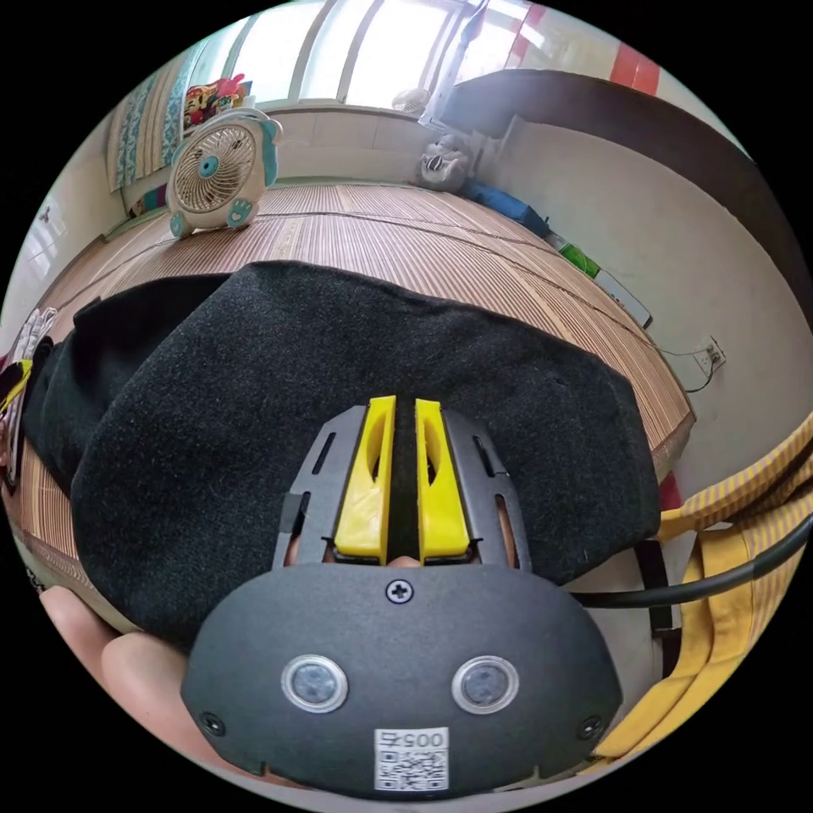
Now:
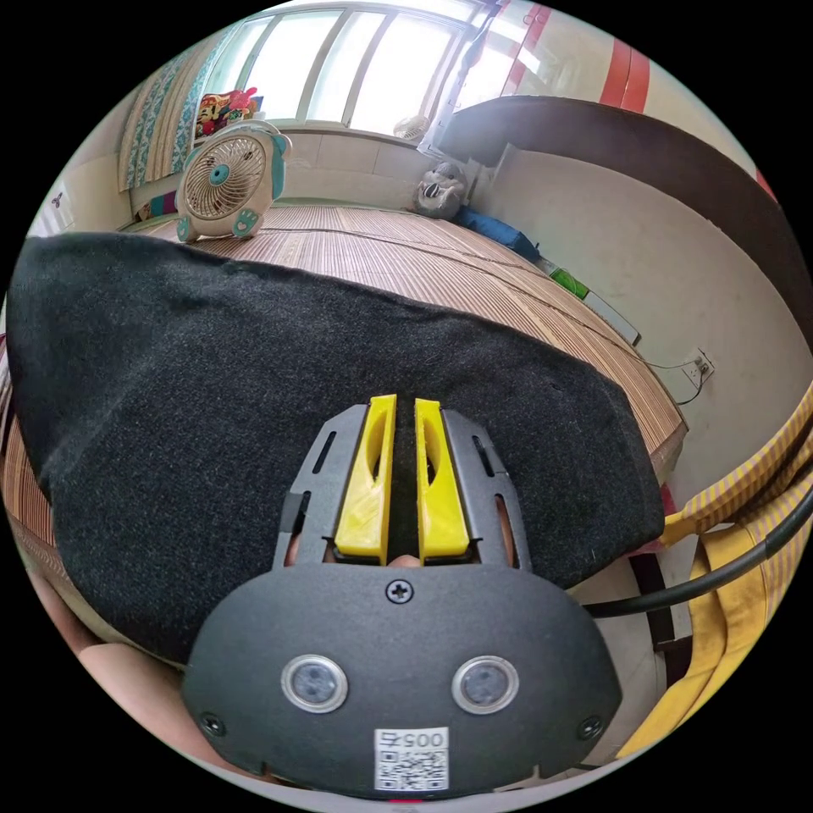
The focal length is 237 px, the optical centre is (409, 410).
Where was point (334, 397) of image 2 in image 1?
[332, 401]
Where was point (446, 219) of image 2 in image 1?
[451, 192]
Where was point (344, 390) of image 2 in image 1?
[342, 394]
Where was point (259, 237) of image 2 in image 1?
[255, 225]
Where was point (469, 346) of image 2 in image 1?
[471, 342]
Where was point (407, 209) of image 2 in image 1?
[410, 183]
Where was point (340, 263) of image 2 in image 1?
[339, 251]
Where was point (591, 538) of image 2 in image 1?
[583, 539]
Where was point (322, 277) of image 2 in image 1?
[320, 268]
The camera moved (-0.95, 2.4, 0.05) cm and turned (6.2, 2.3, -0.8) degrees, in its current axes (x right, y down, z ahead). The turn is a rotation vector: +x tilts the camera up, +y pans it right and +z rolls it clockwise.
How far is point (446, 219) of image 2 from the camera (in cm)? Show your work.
In image 1: (451, 192)
Lens distortion: too large to triangulate
Estimated depth ≈ 122.9 cm
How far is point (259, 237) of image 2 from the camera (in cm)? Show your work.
In image 1: (255, 225)
Lens distortion: too large to triangulate
Estimated depth ≈ 42.4 cm
